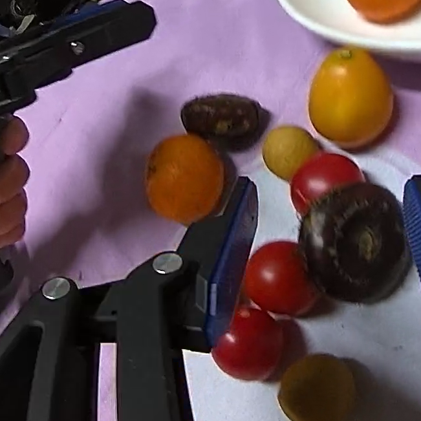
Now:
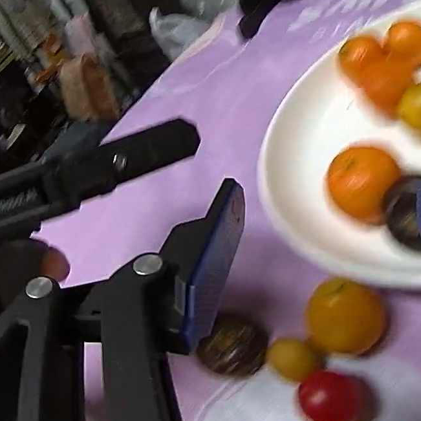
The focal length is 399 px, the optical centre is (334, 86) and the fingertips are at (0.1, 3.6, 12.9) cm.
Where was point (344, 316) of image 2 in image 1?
[349, 91]
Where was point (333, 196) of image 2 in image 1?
out of view
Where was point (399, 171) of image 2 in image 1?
out of view
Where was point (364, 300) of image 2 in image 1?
[372, 78]
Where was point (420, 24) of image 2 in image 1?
out of view
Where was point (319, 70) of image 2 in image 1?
out of view
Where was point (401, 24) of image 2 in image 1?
out of view
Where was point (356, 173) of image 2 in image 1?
out of view
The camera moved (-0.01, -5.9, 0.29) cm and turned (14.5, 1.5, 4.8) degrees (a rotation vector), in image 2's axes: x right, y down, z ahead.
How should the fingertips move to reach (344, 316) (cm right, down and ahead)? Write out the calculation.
Same point in image 1: (349, 91)
Lens distortion: too large to triangulate
Depth ≈ 15.0 cm
Right of the camera ≈ 0.4 cm
Down from the camera ≈ 9.9 cm
From the fingertips = (right, down, depth) − fingertips = (0.4, 9.9, 15.0) − (0.1, 3.6, 12.9) = (0.3, 6.3, 2.1) cm
Between the fingers? no
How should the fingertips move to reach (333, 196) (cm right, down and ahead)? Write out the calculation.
Same point in image 1: out of view, so can't triangulate
Depth ≈ 20.6 cm
Right of the camera = (x − centre x) × depth / focal length = (333 − 334) × 20.6 / 399 = -0.1 cm
Down from the camera = (y − centre y) × depth / focal length = (196 − 86) × 20.6 / 399 = 5.7 cm
From the fingertips = (right, down, depth) − fingertips = (-0.1, 5.7, 20.6) − (0.1, 3.6, 12.9) = (-0.2, 2.1, 7.7) cm
Between the fingers? no
